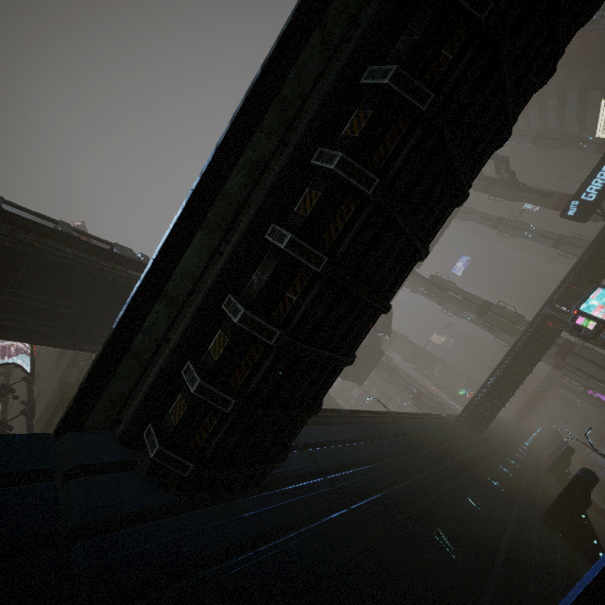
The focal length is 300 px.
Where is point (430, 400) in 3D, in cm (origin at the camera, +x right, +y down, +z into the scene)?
(2075, 1585, 4900)

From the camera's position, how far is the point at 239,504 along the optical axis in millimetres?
5863

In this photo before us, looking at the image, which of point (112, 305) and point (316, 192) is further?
point (112, 305)

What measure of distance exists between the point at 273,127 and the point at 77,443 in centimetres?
620

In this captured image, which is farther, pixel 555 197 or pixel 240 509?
pixel 555 197

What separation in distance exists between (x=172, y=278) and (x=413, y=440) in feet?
49.1

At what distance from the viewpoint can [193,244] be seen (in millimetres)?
5102

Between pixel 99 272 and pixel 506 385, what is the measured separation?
31652mm

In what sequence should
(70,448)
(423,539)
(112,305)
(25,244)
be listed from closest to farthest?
(70,448) < (423,539) < (25,244) < (112,305)

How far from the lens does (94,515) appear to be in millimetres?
4273

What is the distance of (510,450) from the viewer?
31703 millimetres

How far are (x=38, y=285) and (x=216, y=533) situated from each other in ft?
45.9

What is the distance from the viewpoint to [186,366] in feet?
16.6

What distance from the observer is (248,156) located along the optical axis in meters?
4.95

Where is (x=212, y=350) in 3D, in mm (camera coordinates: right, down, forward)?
(-1485, 785, 4977)

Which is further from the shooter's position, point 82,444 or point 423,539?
point 423,539

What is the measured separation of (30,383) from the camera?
19203 millimetres

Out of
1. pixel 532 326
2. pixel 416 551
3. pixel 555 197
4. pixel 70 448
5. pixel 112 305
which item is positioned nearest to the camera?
pixel 70 448

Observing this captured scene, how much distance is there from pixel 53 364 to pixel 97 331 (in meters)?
16.3

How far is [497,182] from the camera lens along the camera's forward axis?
4138cm

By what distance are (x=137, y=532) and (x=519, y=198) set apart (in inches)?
1967

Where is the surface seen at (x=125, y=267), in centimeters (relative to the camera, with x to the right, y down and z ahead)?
(-938, -188, 1600)

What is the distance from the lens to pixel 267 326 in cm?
464
